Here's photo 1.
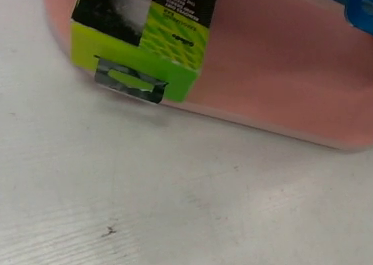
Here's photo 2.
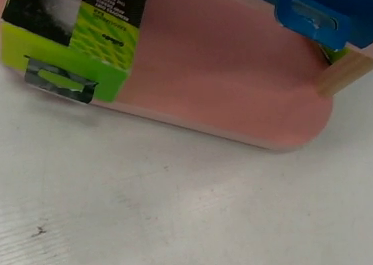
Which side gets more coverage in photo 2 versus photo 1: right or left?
right
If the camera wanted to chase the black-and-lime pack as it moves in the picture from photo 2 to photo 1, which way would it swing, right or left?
right
